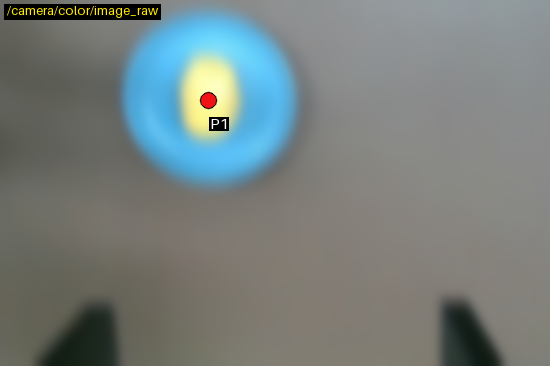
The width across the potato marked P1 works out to 7 centimetres.
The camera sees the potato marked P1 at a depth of 60 centimetres.
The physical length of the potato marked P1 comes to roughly 9 centimetres.
